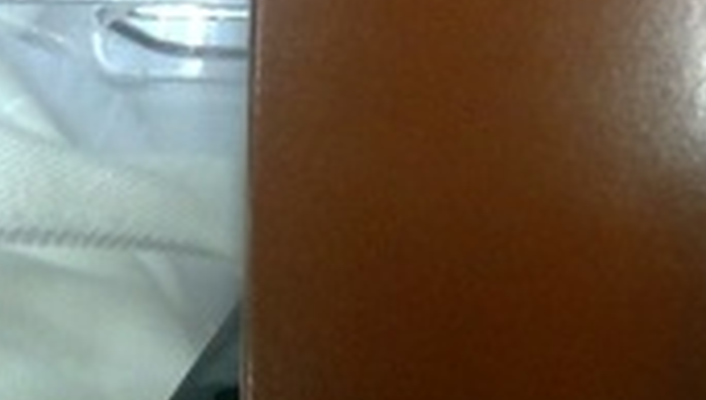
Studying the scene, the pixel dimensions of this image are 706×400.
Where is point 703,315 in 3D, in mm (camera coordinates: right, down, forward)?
(26, 9, 64)

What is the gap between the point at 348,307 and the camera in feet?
0.226

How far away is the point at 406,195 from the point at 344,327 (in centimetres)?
1.1

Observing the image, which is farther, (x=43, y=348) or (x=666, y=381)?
(x=43, y=348)

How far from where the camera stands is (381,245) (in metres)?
0.069

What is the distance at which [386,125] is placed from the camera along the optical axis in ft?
0.228

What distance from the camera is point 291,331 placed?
0.069 metres

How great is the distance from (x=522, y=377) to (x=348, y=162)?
0.069 ft

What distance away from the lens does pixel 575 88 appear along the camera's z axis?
0.067 m

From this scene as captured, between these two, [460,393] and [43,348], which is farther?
[43,348]

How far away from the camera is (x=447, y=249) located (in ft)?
0.223

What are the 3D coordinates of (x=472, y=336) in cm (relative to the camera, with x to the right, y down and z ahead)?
(0.9, 1.0, 6.7)

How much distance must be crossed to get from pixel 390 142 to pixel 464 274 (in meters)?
0.012

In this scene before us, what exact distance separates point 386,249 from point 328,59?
0.050 ft

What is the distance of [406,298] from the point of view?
0.223 feet

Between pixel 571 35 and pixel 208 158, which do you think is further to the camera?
pixel 208 158

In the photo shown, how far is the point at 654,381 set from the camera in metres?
0.064

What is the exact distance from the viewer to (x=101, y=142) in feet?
0.772

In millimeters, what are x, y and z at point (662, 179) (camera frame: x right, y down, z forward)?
(23, -2, 66)

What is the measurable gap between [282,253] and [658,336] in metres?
0.029
